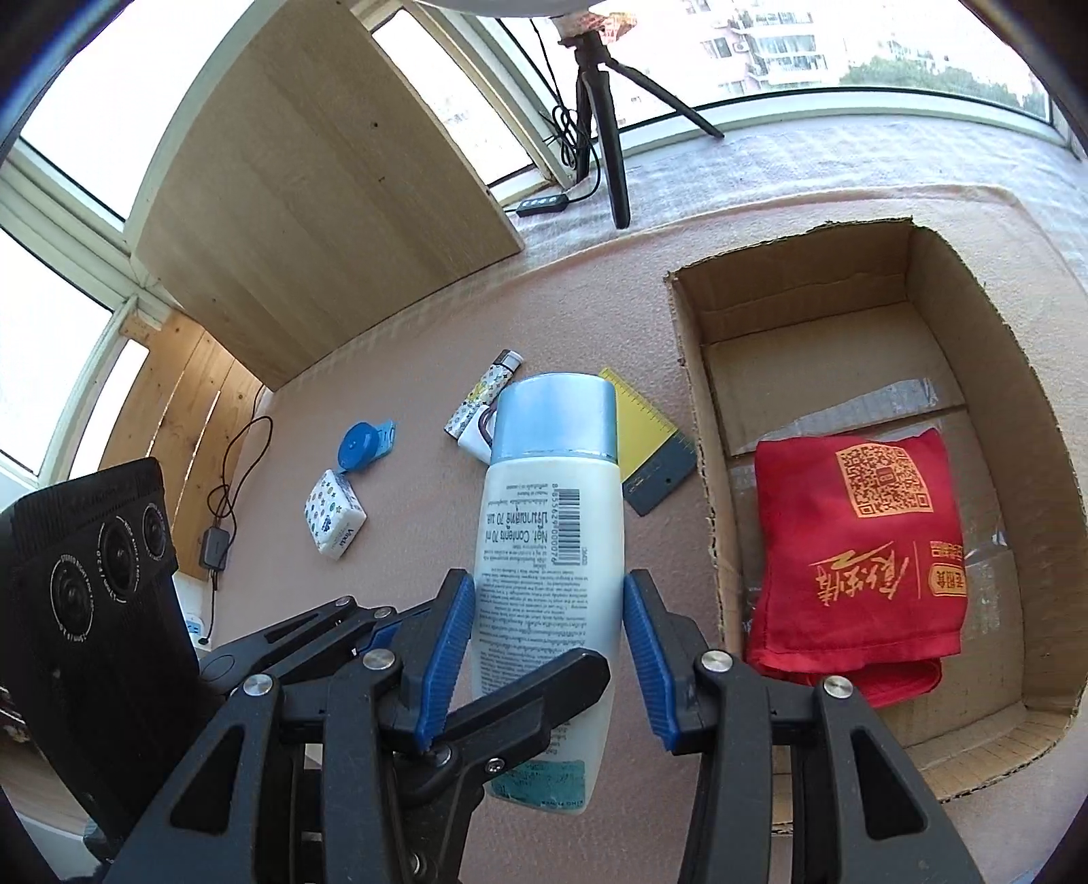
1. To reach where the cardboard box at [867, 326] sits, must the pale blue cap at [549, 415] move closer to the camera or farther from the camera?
farther
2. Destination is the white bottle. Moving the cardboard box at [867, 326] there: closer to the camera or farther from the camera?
closer
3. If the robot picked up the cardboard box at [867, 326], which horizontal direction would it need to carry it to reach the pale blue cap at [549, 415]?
left
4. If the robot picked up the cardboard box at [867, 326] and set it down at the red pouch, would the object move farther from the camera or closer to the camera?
closer
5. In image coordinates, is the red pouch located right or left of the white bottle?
right
